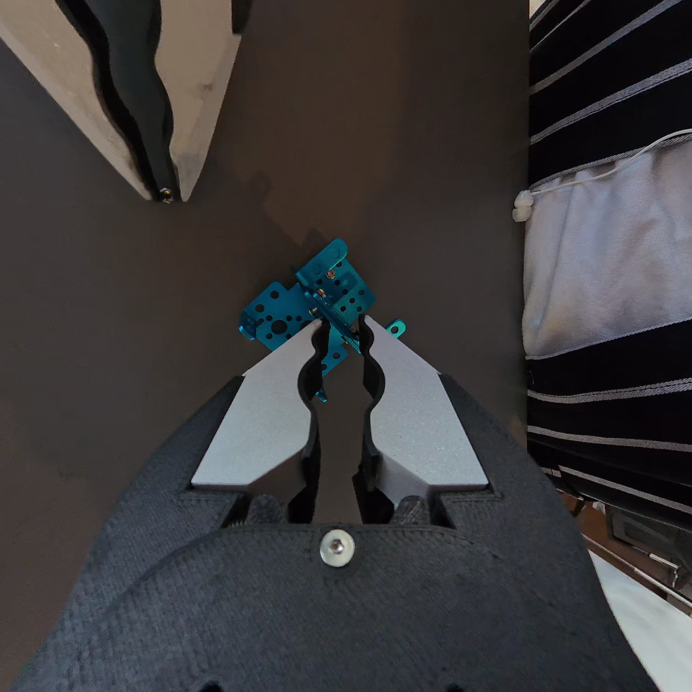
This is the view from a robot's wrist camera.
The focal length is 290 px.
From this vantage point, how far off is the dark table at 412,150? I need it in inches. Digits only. 6.8
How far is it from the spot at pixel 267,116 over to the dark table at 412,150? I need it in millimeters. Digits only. 85
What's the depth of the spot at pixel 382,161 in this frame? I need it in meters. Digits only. 0.167
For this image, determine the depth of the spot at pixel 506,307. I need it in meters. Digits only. 0.227
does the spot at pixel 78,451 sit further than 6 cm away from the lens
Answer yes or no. Yes
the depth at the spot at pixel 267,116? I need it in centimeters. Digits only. 13.9
